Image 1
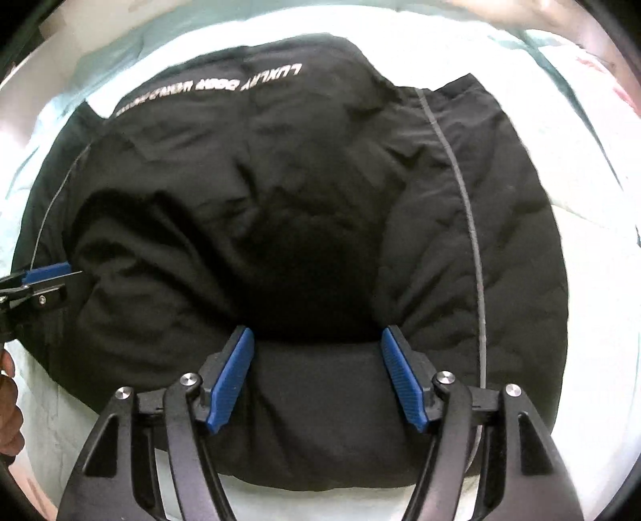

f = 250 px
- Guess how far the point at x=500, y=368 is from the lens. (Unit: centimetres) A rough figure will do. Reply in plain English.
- Seen from the camera, the point at x=500, y=368 lies at a depth of 9 centimeters.
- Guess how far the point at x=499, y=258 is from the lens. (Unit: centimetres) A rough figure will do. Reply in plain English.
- The range from the camera to the point at x=499, y=258 is 11 centimeters.
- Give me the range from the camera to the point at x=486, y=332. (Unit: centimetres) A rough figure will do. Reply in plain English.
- Measured from the camera, the point at x=486, y=332 is 10 centimeters away.
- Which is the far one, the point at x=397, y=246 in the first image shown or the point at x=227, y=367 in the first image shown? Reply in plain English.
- Of the point at x=397, y=246 in the first image shown and the point at x=227, y=367 in the first image shown, the more distant from the viewpoint is the point at x=397, y=246 in the first image shown.
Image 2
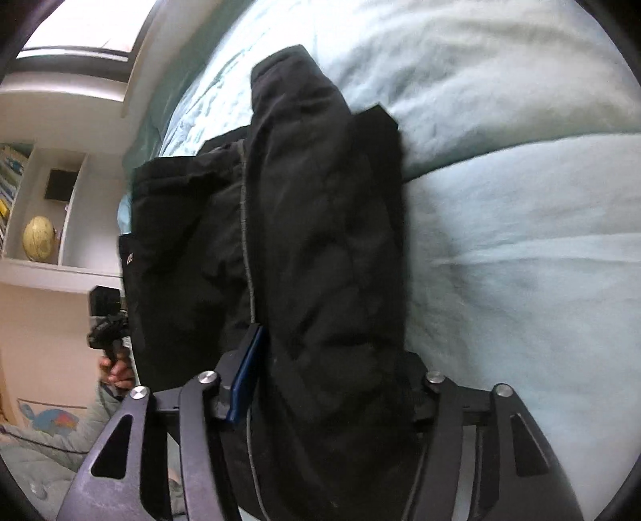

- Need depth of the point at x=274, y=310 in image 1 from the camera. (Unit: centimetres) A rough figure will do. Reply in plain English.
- The estimated depth of the point at x=274, y=310 in image 1 from the camera is 11 centimeters.
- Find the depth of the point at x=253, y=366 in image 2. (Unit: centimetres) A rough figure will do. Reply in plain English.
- The point at x=253, y=366 in image 2 has a depth from the camera of 9 centimeters.
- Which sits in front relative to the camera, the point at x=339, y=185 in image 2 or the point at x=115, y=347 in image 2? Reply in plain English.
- Out of the point at x=339, y=185 in image 2 and the point at x=115, y=347 in image 2, closest to the camera is the point at x=339, y=185 in image 2.
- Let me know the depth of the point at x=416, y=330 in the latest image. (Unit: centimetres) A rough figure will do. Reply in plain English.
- The distance between the lens and the point at x=416, y=330 in the latest image is 10 centimeters.
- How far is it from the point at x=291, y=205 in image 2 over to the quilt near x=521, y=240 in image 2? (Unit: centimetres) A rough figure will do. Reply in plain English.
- The 3D distance between the point at x=291, y=205 in image 2 and the quilt near x=521, y=240 in image 2 comes to 9 centimeters.
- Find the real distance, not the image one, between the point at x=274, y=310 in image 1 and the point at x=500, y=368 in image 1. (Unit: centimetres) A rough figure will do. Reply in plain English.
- Measured point to point, the point at x=274, y=310 in image 1 and the point at x=500, y=368 in image 1 are 12 centimeters apart.
